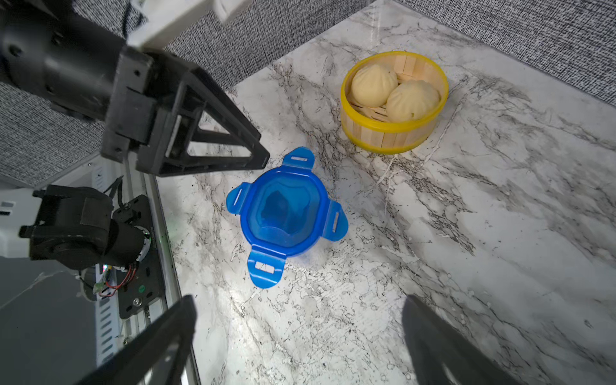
(1) my fingertips and the blue lid at (283, 213): how far apart? Measure in m. Just the number.
Solution: 0.111
(2) Along the approach direction, how far is the bamboo steamer at (390, 138) past the fingertips? Measure in m. Just the number.
Solution: 0.271
(3) Tell me if the bamboo steamer at (390, 138) is further right than the fingers.
Solution: yes
